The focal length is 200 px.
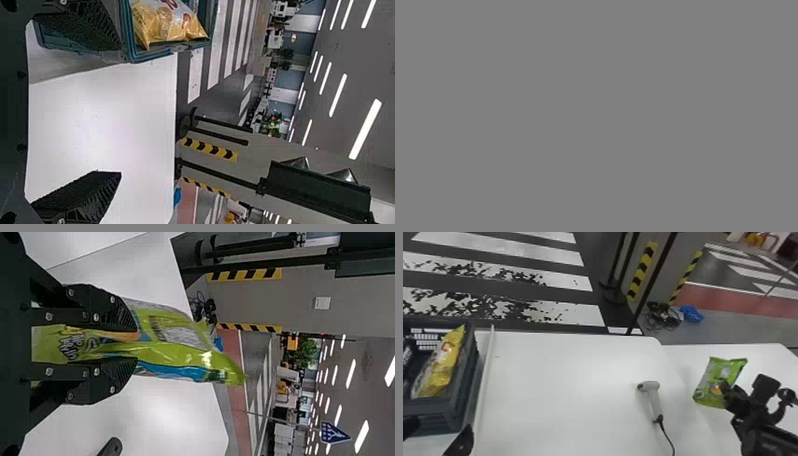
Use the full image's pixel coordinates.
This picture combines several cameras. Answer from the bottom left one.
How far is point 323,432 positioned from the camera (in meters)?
3.812

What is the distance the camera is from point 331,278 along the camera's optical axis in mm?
1808

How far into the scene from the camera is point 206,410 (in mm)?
812

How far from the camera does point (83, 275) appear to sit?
0.303m

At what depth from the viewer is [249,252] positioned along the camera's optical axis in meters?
1.922

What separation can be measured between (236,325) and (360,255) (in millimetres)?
1500

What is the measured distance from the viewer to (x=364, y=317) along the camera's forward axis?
183.2 centimetres

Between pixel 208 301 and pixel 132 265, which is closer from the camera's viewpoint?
pixel 132 265

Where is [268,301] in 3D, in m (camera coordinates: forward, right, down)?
(2.143, 0.722, -0.441)

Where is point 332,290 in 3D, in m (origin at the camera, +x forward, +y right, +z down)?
(1.845, 1.208, -0.485)

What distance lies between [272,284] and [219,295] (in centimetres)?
59.9

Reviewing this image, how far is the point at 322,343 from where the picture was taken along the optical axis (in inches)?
371.60

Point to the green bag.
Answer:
(182, 351)

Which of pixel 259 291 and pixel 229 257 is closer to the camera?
pixel 259 291

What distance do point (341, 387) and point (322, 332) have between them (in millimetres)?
7443

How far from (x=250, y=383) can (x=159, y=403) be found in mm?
4474

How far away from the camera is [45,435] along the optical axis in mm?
297

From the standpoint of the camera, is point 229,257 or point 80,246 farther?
point 229,257
